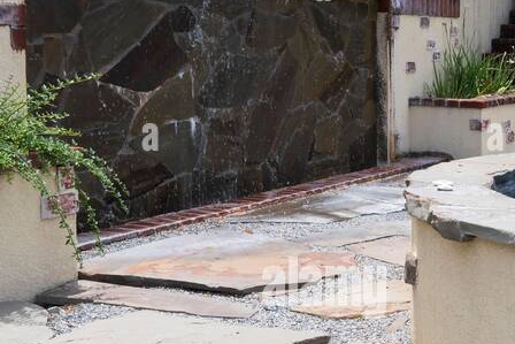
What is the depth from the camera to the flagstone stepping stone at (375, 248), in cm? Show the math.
Edge pixels: (347, 245), (408, 252)
Real span parallel to the image plane ≈ 32.4 cm
Span in the image = √((408 - 347)² + (252 - 245)²) = 61 px
Focal length ≈ 1210 px
Distance = focal length × real span / span in the image = 1210 × 32.4 / 61 = 642.7 cm
